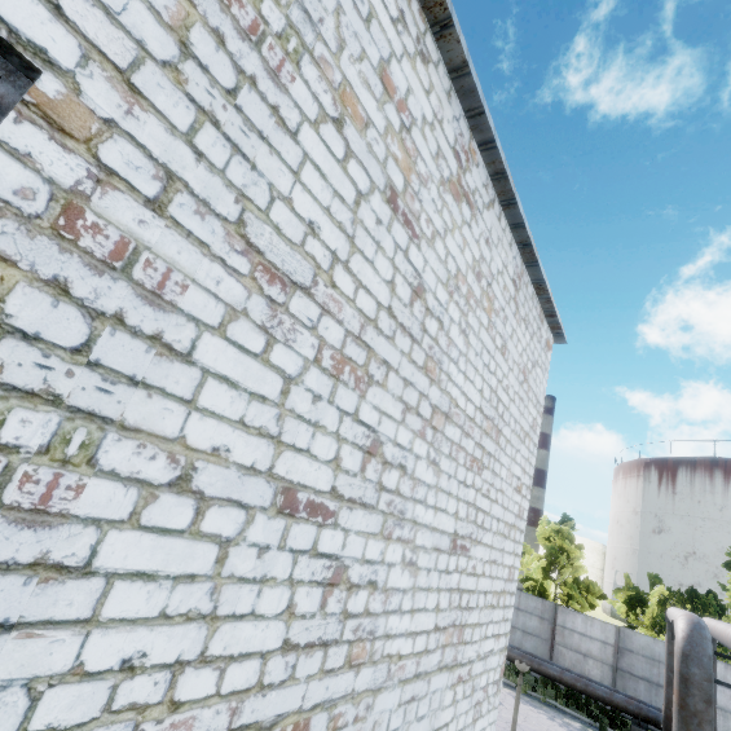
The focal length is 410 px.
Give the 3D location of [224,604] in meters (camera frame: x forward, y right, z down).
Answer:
(3.05, -1.01, 1.72)

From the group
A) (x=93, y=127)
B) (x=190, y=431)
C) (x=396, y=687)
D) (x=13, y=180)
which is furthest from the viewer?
(x=396, y=687)

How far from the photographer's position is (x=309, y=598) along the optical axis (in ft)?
12.3

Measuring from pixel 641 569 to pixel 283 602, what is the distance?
9560 centimetres

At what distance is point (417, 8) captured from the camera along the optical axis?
4.76 metres

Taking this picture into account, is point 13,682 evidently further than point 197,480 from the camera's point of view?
No

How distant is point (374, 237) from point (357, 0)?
7.20 feet

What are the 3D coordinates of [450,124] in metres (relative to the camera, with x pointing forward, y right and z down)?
(5.58, 1.18, -3.30)

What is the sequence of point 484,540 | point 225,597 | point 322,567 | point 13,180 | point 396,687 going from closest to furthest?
point 13,180
point 225,597
point 322,567
point 396,687
point 484,540

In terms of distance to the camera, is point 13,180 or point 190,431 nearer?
point 13,180

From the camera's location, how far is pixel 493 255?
7.09 metres

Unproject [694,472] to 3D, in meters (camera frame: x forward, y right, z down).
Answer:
(72.50, 59.08, 19.23)

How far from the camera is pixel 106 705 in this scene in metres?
2.45

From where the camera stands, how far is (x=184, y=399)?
2.73 m

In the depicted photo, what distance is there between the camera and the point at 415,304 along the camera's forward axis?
16.5ft

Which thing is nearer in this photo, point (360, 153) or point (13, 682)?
point (13, 682)

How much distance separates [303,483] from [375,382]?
4.36 ft

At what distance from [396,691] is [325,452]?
3.46 meters

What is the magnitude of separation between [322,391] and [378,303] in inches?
47.9

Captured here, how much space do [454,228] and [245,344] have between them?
3.92 m

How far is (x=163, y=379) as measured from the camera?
8.57ft

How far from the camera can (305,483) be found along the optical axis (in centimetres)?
365

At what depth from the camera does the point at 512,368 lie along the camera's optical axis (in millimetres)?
8224
